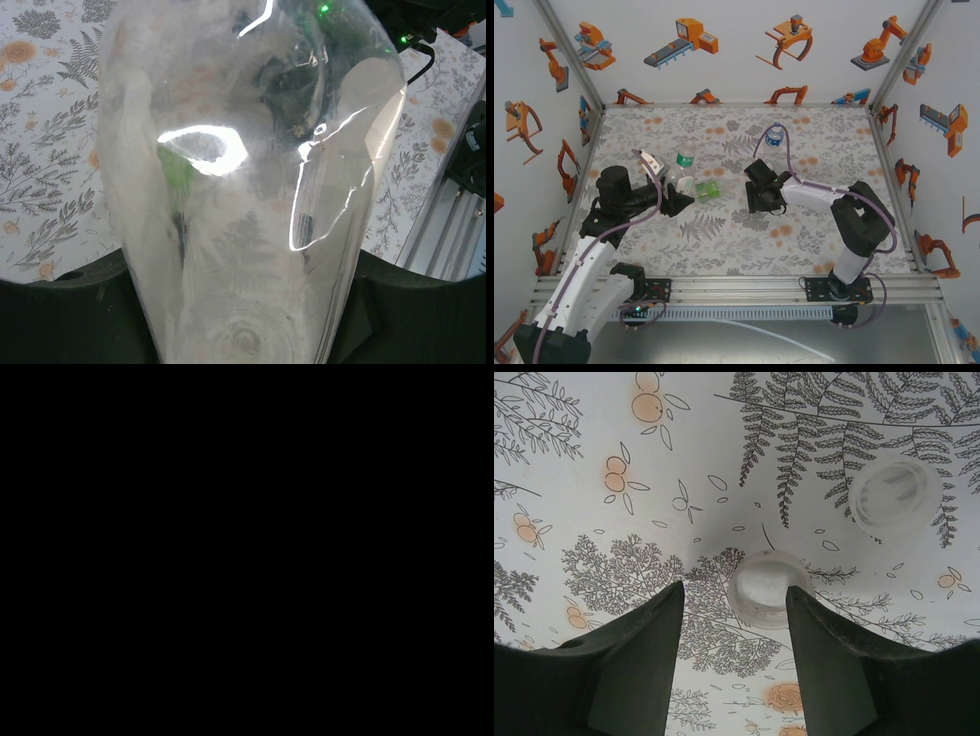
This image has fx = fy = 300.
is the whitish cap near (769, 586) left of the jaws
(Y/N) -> N.
